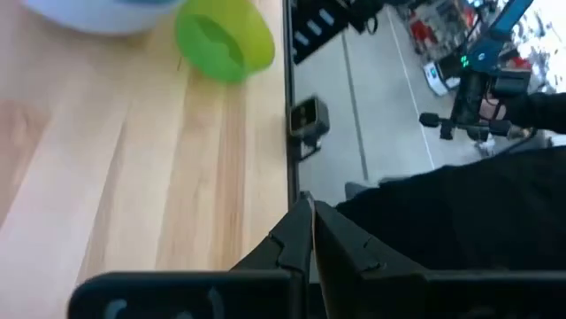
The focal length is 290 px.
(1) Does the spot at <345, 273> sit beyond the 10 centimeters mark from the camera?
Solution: no
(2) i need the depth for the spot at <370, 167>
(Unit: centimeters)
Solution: Estimated at 238.1 centimeters.
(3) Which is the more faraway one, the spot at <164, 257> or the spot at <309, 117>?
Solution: It's the spot at <309, 117>.
